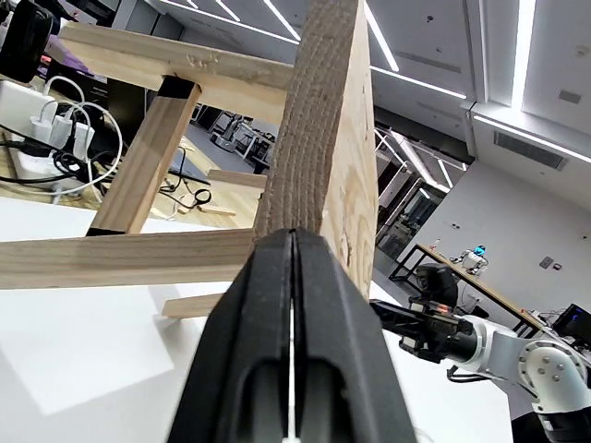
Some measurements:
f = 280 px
Is it the case that the surface at (x=135, y=272) lies farther from the camera than the leg located at (x=147, y=157)?
no
Which is closer to the camera if you compare the surface at (x=229, y=105) and the surface at (x=297, y=118)? Reply in plain English.
The surface at (x=297, y=118) is nearer.
Is the surface at (x=354, y=202) nearer the camera than the surface at (x=145, y=194), or is it the reverse? Reply in plain English.
The surface at (x=354, y=202) is closer.
How far is the surface at (x=354, y=202) to the leg located at (x=147, y=157) in centimeters? Reply in plain English.
Close to 13.6 cm.
Looking at this photo, what's the depth of the surface at (x=352, y=176) in centimeters? Reply in plain English.
Around 14.3 cm.
What's the distance to the surface at (x=560, y=381) from the camera position in centimeters? Reply in plain English.
Its depth is about 27.3 cm.
